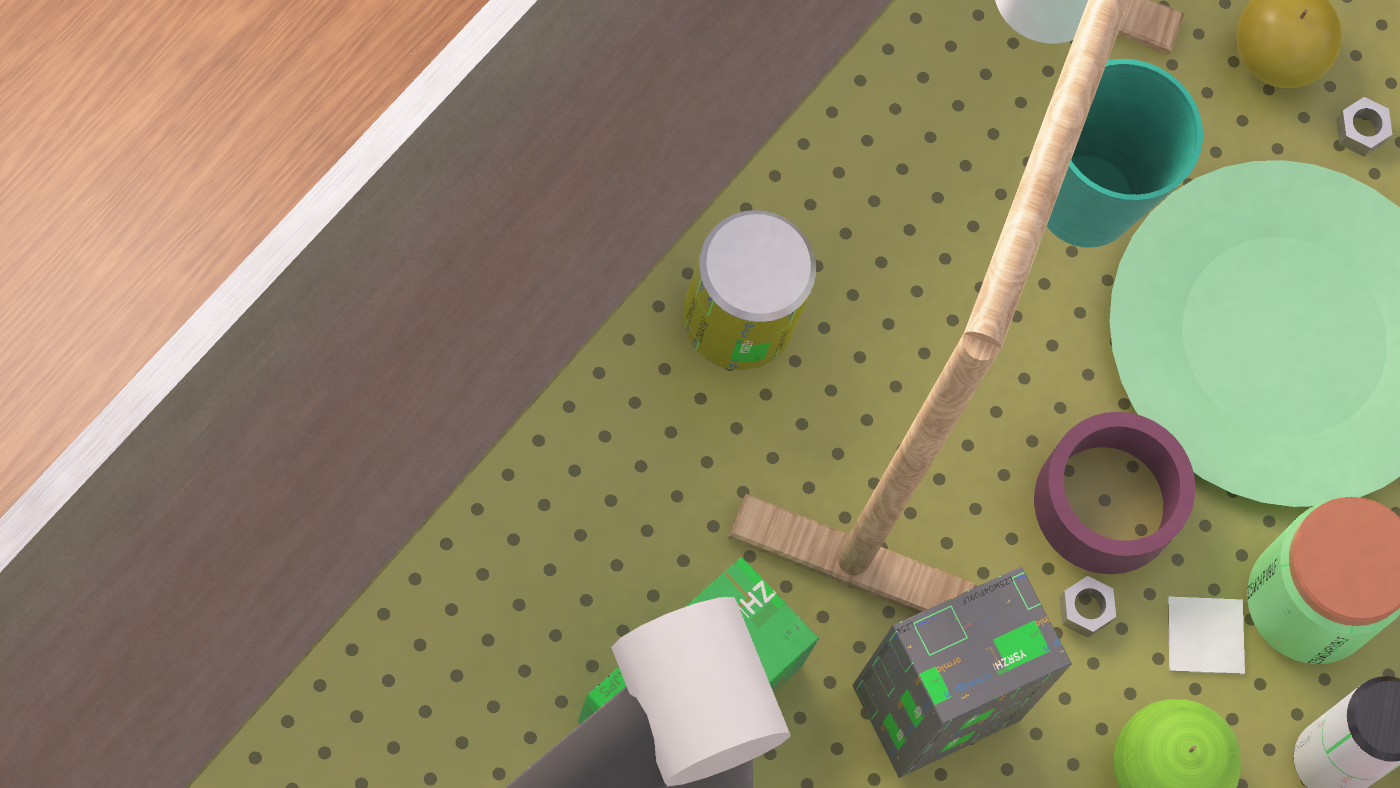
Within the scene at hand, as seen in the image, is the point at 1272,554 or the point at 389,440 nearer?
the point at 1272,554

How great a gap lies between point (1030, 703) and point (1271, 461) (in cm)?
25.7

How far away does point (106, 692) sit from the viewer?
2441 mm

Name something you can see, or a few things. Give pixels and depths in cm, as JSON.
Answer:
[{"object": "can", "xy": [748, 289], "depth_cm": 231.5}, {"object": "box", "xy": [960, 671], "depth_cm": 220.0}]

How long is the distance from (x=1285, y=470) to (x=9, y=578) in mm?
868

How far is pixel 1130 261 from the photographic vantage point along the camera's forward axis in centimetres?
245.2

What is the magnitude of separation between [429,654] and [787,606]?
23.2 centimetres

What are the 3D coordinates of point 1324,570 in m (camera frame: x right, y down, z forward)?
(0.388, 0.110, 2.302)

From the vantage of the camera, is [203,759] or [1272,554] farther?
[203,759]

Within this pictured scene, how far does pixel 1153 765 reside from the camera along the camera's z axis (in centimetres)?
229.7

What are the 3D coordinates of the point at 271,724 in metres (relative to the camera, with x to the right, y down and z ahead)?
(-0.268, 0.207, 2.314)

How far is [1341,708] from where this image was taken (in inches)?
89.53

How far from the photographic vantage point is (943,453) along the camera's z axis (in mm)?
2414

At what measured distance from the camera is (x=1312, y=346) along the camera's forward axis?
2459mm

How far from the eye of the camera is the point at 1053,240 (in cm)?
246.6

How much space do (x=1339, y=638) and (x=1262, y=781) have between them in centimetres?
11.3

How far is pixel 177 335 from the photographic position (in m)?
2.022
